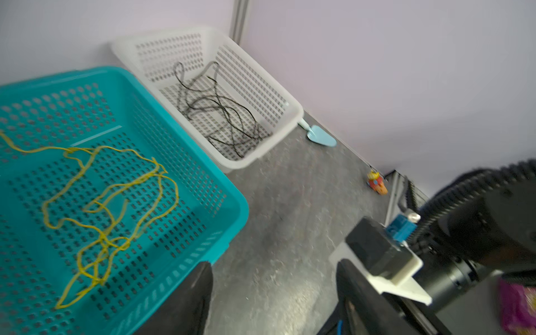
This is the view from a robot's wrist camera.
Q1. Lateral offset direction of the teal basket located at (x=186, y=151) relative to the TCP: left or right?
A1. Left for the teal basket located at (x=186, y=151).

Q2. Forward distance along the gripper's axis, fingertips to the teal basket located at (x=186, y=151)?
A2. 23.1 centimetres along the approach axis.

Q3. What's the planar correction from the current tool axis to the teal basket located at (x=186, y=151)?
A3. It's 13.9 centimetres left and 3.4 centimetres down in the gripper's frame.

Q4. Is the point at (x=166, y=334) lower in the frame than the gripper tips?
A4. Yes.

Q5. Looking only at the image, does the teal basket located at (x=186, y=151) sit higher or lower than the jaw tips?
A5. The teal basket located at (x=186, y=151) is higher in the image.

